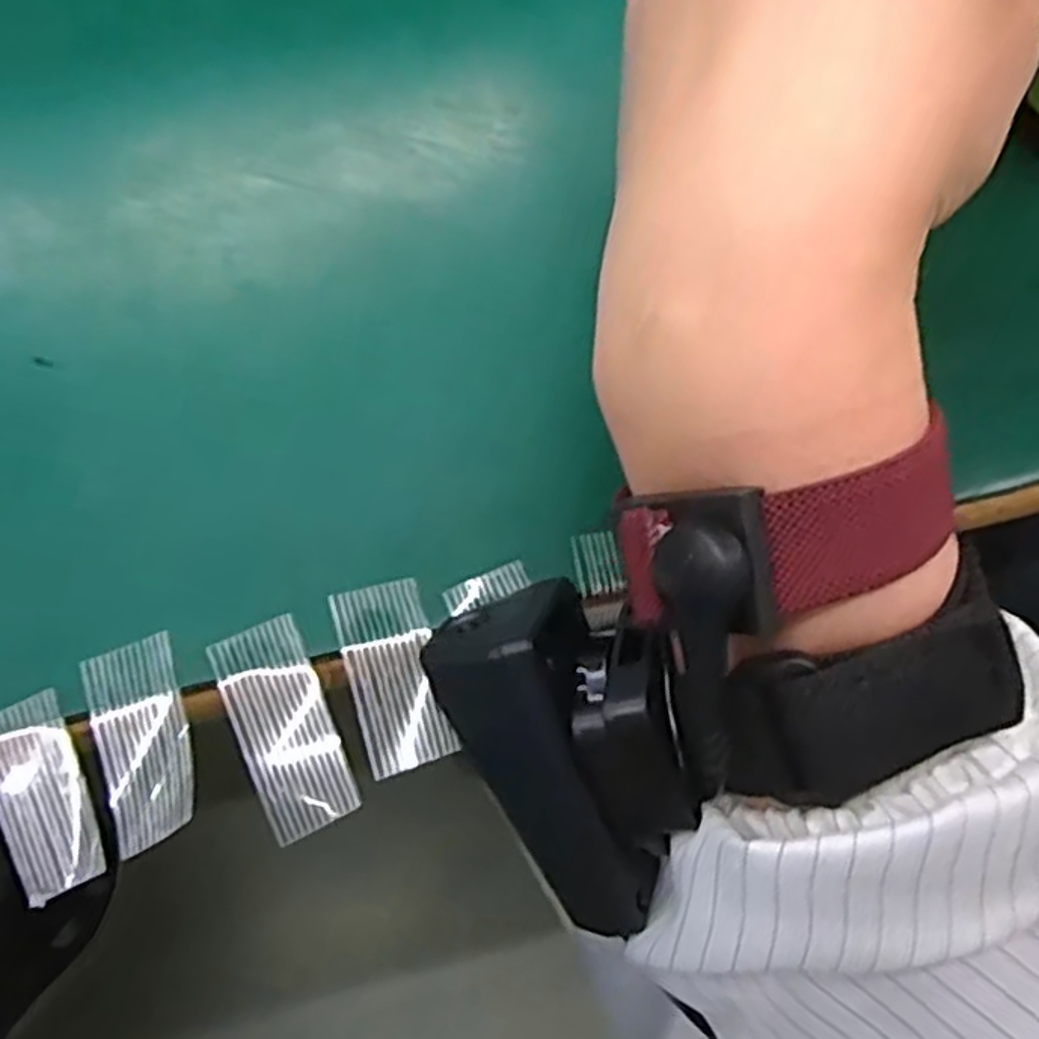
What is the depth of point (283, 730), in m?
0.204
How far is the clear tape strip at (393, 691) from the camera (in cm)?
20.7
